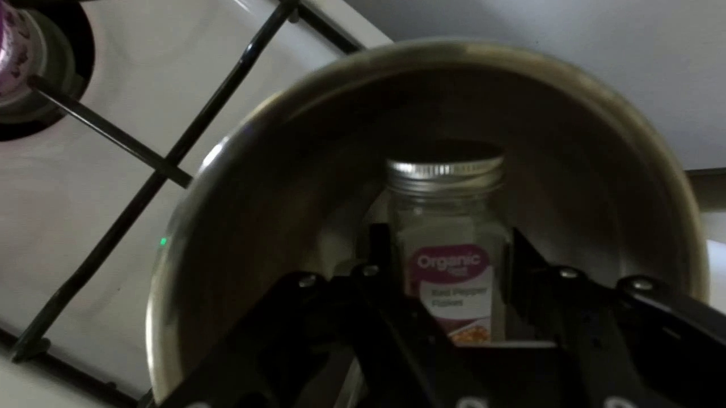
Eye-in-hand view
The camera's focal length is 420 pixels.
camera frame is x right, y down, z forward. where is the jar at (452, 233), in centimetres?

(2.8, 0.9, 13.6)

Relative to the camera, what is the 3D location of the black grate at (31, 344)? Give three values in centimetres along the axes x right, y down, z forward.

(-14.4, 6.0, 18.0)

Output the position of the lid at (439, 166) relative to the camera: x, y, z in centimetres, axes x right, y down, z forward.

(2.3, -1.2, 13.0)

